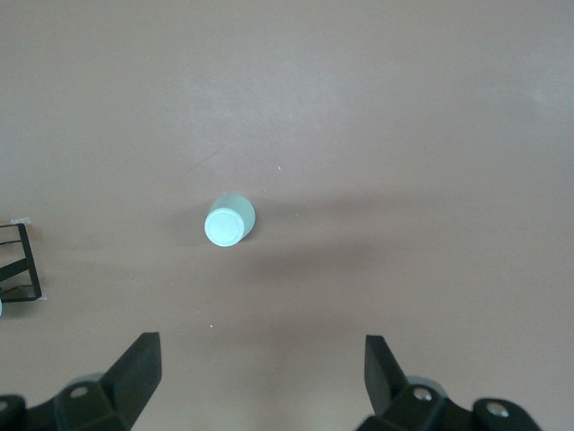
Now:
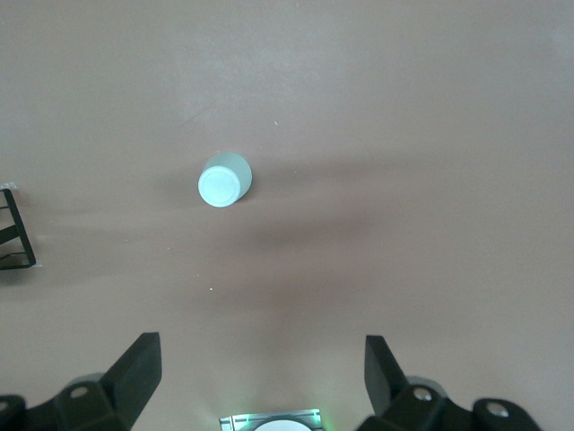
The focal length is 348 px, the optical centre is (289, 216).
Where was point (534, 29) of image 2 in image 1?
[516, 90]
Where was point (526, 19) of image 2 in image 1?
[509, 81]
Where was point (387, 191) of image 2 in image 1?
[384, 234]
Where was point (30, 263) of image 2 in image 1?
[36, 296]
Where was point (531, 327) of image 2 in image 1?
[530, 372]
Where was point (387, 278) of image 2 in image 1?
[385, 319]
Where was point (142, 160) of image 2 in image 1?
[151, 199]
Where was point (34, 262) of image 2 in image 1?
[40, 295]
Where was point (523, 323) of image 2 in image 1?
[521, 368]
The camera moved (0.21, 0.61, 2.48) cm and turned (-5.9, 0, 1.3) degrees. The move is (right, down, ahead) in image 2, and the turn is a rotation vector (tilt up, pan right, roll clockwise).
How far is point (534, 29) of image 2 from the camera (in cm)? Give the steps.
Match in image 1: (516, 90)
Lens distortion: small
Corrected for the turn = (516, 90) rotated by (5.9, 0, -1.3) degrees = (523, 42)
Shift in y = 42 - 29 = 13 px
Pixels from centre = 42 - 216 = -174 px
Depth = (focal length * move down - pixels from centre * move ahead) / shift = (348 * 0.61 - (-174) * 2.48) / 13 = (212.28 - (-431.52)) / 13 = 643.8 / 13 = 49.5 cm
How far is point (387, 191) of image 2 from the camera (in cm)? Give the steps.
Match in image 1: (384, 234)
Lens distortion: small
Corrected for the turn = (384, 234) rotated by (5.9, 0, -1.3) degrees = (384, 196)
Shift in y = 196 - 191 = 5 px, too small to triangulate
Estimated depth ~ 55.6 cm
